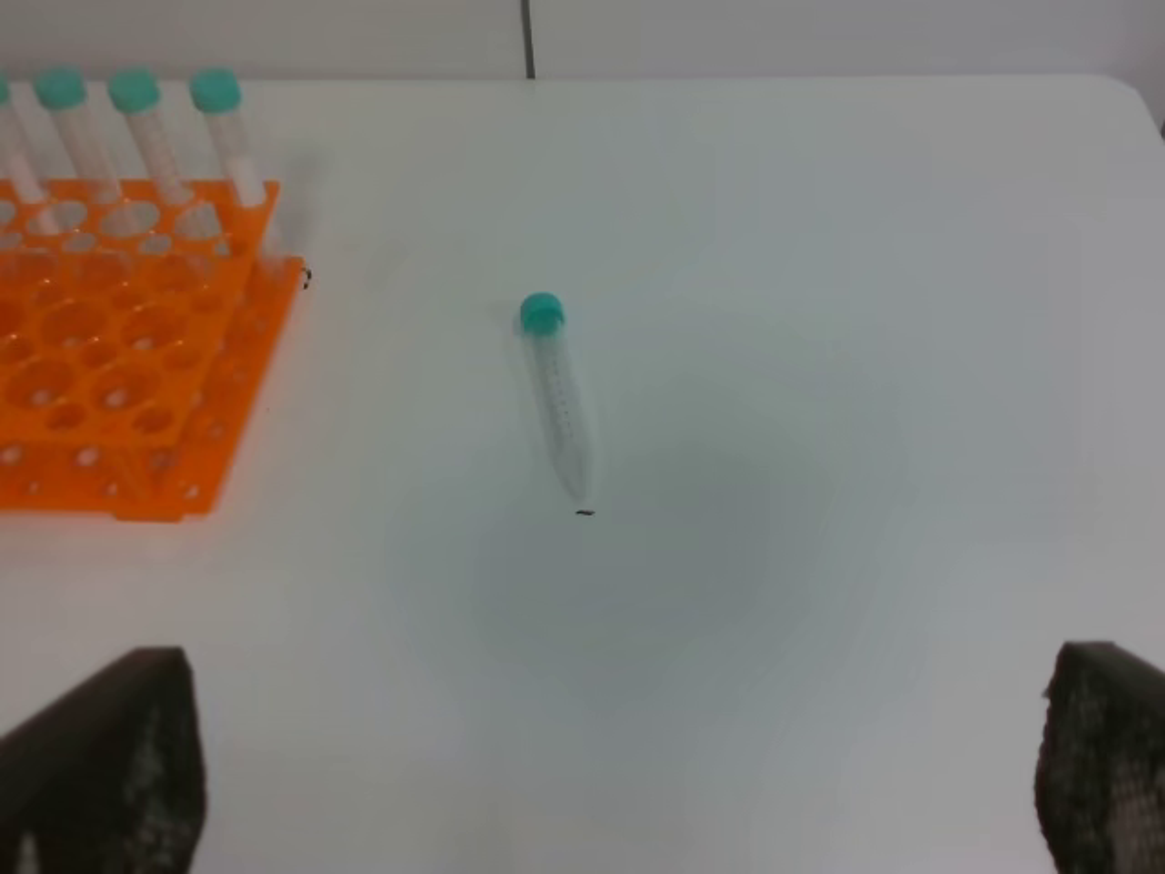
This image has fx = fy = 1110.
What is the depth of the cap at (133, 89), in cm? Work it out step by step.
Actual size: about 2.1 cm
Edges: (109, 96), (157, 84)
Size in the image = sqrt((157 - 109)^2 + (96 - 84)^2) = 49 px
Distance from the camera = focal length * actual size / size in the image = 1110 * 2.1 / 49 = 47.6 cm
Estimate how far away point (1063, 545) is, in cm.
45.4
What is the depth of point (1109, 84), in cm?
67.8
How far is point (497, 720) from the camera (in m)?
0.41
